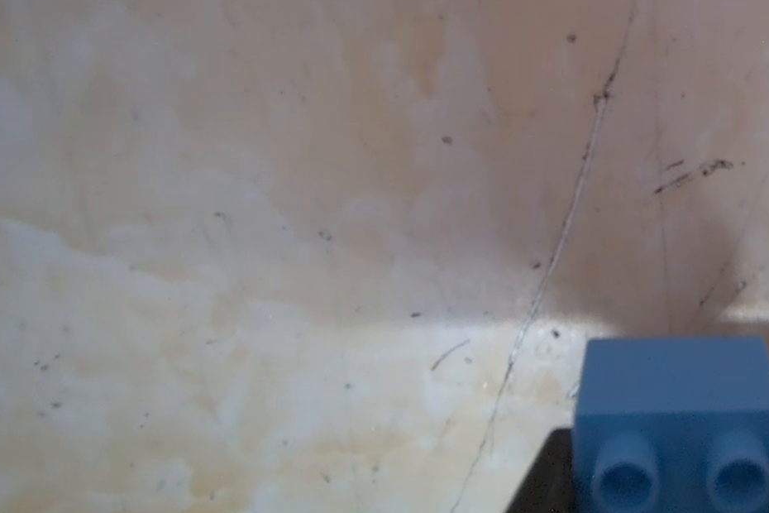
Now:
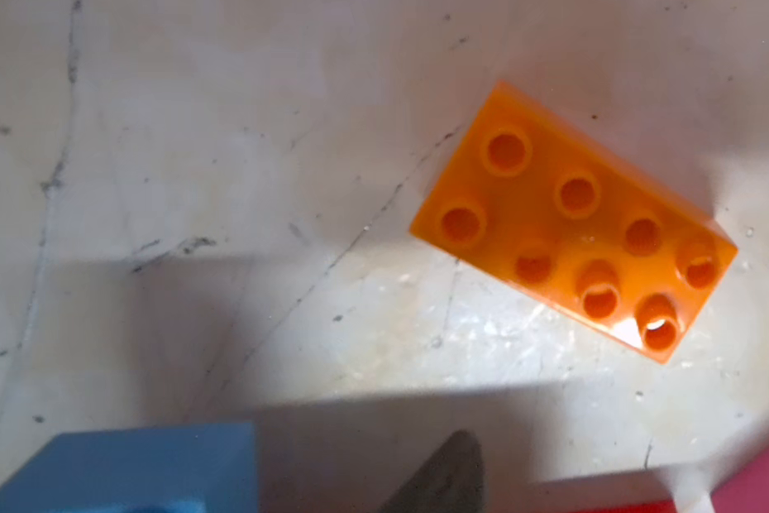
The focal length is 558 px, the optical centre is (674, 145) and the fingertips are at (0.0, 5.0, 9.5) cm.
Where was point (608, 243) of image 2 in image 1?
out of view
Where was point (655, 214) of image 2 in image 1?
out of view
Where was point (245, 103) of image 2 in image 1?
out of view
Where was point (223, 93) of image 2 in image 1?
[767, 0]
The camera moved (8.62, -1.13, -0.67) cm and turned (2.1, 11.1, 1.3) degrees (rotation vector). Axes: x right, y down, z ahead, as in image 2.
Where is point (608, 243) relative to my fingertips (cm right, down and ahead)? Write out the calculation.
Match in image 1: out of view, so can't triangulate
Depth by eye ≈ 11.9 cm
Right of the camera = (x - centre x) * depth / focal length = (608 - 674) * 11.9 / 558 = -1.4 cm
Down from the camera = (y - centre y) * depth / focal length = (243 - 145) * 11.9 / 558 = 2.1 cm
Offset = (right, down, depth) - fingertips = (-1.4, 2.1, 11.9) - (0.0, 5.0, 9.5) = (-1.4, -2.9, 2.4) cm
Is that point where the fingertips would close? no
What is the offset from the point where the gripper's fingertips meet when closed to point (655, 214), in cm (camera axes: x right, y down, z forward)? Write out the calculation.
Match in image 1: out of view, so can't triangulate
Depth by eye ≈ 11.8 cm
Right of the camera = (x - centre x) * depth / focal length = (655 - 674) * 11.8 / 558 = -0.4 cm
Down from the camera = (y - centre y) * depth / focal length = (214 - 145) * 11.8 / 558 = 1.5 cm
Offset = (right, down, depth) - fingertips = (-0.4, 1.5, 11.8) - (0.0, 5.0, 9.5) = (-0.4, -3.5, 2.3) cm
Is that point where the fingertips would close? no
